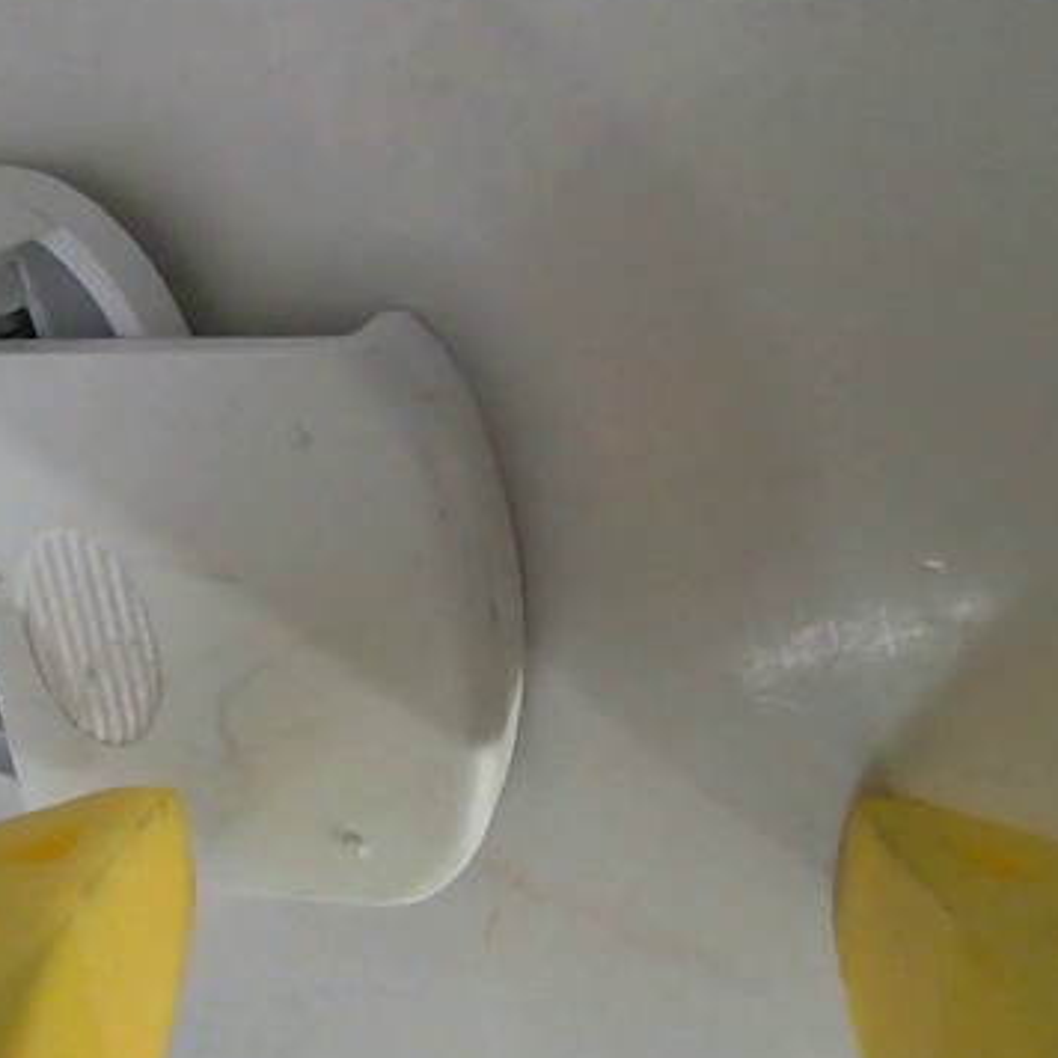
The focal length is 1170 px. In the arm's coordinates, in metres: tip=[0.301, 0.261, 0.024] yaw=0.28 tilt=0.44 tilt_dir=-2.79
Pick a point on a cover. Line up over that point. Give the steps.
Cover: at (254, 595)
Spot straight below the gripper: (564, 768)
Gap right in the image ≈ -0.020 m
Gap up in the image ≈ 0.022 m
Image right, in the arm's axes = (cos(yaw), sin(yaw)) = (cos(0.28), sin(0.28)) = (0.961, 0.276)
Image up, in the arm's axes = (-sin(yaw), cos(yaw)) = (-0.276, 0.961)
Move = gap right × image right + gap up × image up = -0.020 × (0.961, 0.276) + 0.022 × (-0.276, 0.961) = (-0.025, 0.016) m
Goal = tip + move = (0.301, 0.261) + (-0.025, 0.016) = (0.276, 0.277) m
Length of the move = √((-0.025)² + 0.016²) = 0.030 m
Already lined up (within 0.02 m)? 0.030 ≥ 0.02, so no
